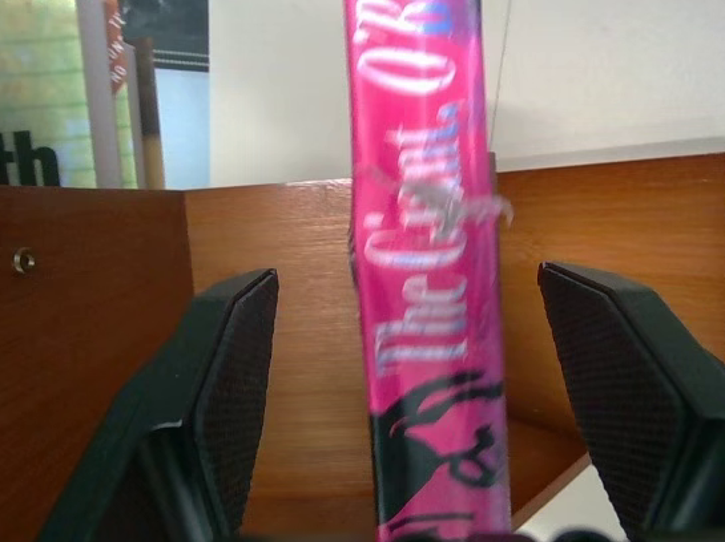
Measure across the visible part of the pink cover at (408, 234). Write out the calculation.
Actual size ≈ 2.6 cm
Opposite edges: (351, 237), (495, 231)
Size in the image = √((495 − 351)² + (237 − 231)²) = 144 px
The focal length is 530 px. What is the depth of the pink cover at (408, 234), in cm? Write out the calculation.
Depth = focal length × actual size ÷ size in the image = 530 × 2.6 ÷ 144 = 9.6 cm
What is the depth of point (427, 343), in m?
0.092
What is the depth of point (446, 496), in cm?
9.3
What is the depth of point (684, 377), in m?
0.065
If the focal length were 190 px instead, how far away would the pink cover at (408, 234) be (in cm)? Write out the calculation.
Depth = focal length × actual size ÷ size in the image = 190 × 2.6 ÷ 144 = 3.4 cm
